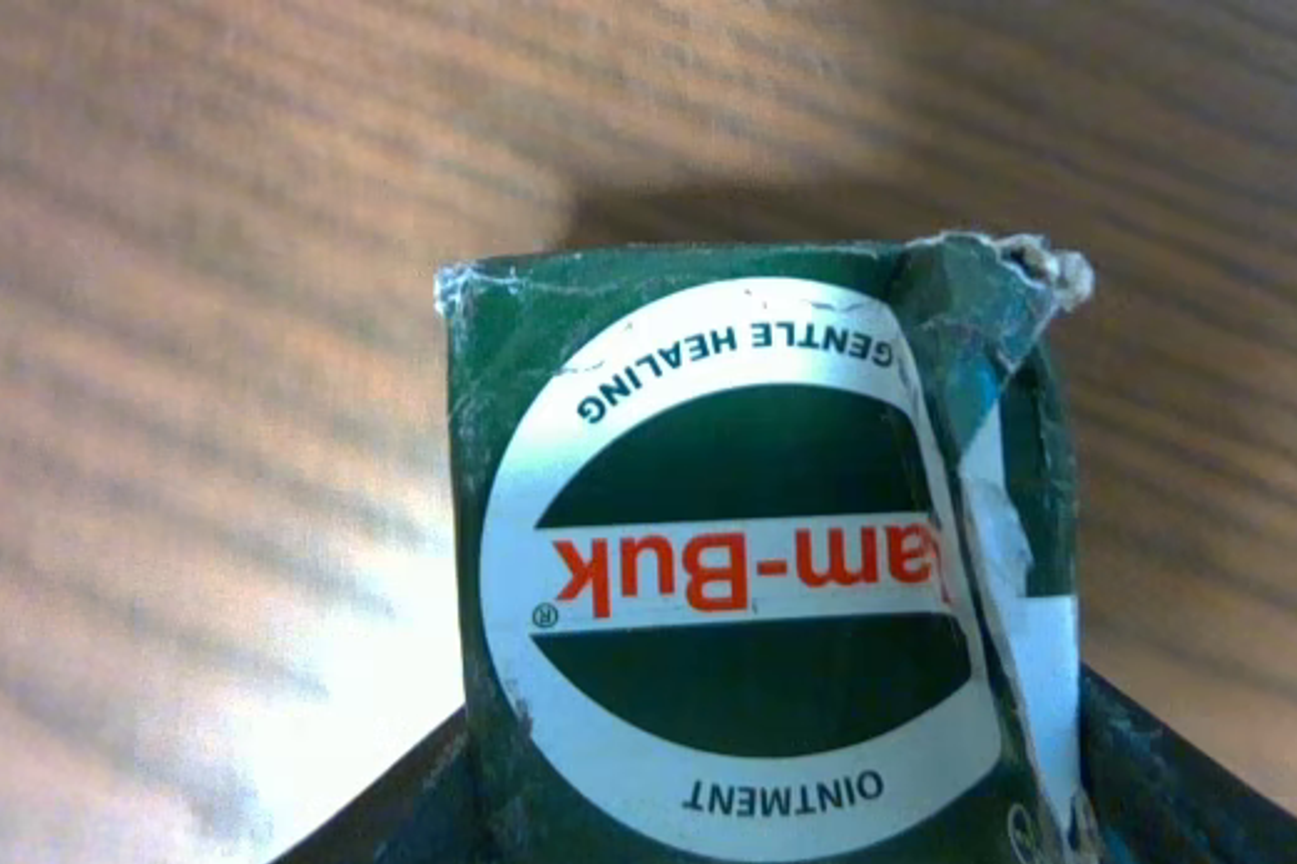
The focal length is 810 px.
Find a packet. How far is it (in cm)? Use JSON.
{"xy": [763, 469], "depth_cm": 7.2}
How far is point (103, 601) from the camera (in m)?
0.105
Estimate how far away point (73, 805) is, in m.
0.107
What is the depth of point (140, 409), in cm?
10.3
